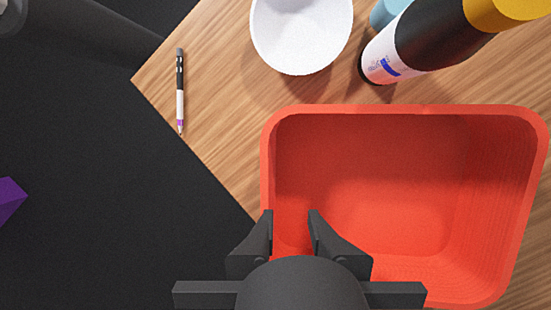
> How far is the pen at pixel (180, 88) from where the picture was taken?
about 24.0 centimeters
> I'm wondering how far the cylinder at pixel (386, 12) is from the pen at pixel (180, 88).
about 22.0 centimeters
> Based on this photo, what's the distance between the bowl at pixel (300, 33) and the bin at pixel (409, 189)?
about 21.2 centimeters
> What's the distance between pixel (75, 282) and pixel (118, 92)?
about 150.4 centimeters
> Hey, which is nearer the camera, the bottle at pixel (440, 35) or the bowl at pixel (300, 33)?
the bottle
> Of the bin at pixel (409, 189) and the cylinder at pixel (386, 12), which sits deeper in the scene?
the bin
